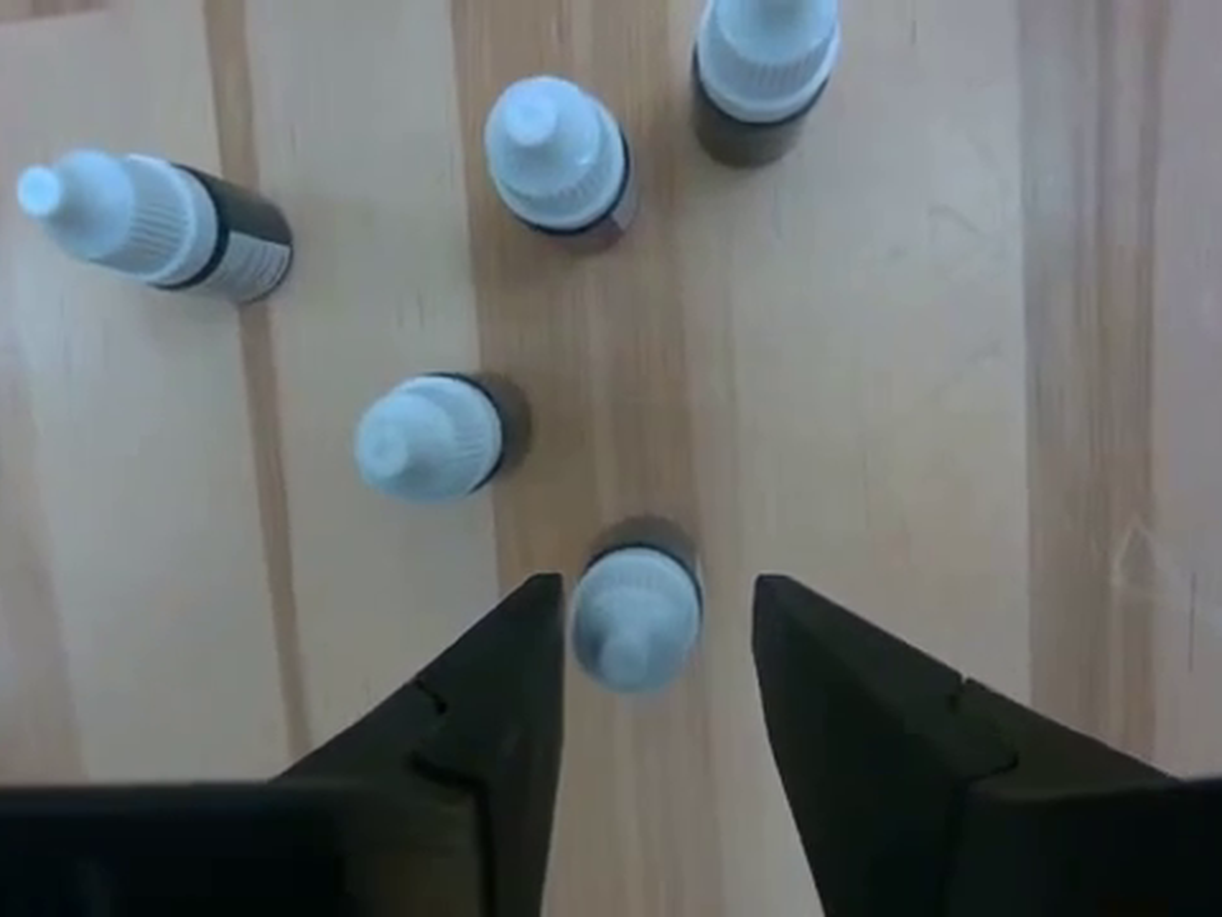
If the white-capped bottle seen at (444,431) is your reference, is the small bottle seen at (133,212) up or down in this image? up
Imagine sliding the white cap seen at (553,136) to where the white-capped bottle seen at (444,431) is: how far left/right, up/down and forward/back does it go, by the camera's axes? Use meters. 0.014 left / 0.034 down / 0.008 forward
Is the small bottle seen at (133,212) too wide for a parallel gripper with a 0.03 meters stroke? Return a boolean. False
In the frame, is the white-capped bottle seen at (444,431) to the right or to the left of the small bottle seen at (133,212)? right
